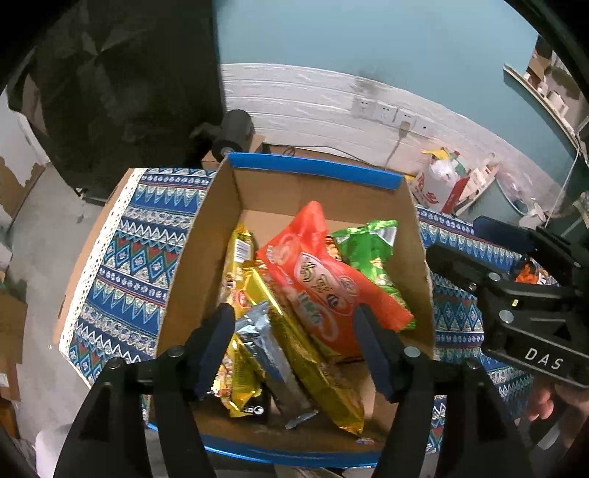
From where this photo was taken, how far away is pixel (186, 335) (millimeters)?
195 millimeters.

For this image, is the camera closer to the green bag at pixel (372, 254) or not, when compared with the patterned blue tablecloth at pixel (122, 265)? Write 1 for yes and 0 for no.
1

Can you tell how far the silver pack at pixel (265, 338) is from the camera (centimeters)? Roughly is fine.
19 centimeters.

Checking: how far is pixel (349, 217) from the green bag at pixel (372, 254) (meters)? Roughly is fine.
0.13 meters.

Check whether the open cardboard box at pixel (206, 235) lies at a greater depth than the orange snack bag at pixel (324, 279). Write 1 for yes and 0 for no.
1

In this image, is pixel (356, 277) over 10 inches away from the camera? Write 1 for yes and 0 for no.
0

